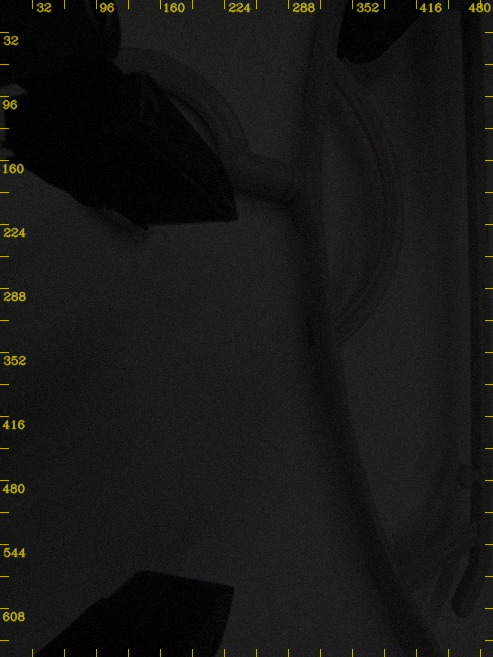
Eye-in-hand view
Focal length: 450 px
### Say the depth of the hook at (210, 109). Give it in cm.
16.6

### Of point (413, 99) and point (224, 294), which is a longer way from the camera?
point (413, 99)

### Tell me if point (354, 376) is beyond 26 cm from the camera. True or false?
False.

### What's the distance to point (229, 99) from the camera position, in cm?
17.4

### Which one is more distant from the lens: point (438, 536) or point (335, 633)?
point (438, 536)

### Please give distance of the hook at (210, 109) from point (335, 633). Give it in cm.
20.6

